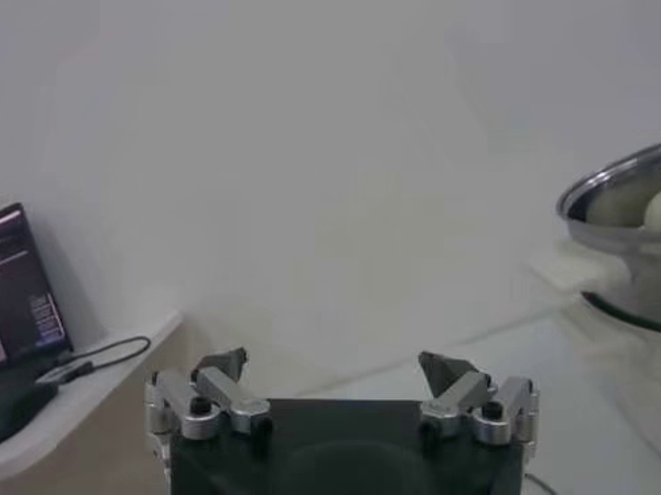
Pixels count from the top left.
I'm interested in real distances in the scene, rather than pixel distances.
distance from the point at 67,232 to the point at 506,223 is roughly 67.5 cm
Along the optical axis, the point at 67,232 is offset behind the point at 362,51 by 9.3 cm.
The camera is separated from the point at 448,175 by 62.6 cm.
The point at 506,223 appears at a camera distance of 63.2 cm.
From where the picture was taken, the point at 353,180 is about 64.0 cm away.
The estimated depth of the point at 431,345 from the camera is 67.6 cm.
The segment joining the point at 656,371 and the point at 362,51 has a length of 49.2 cm.
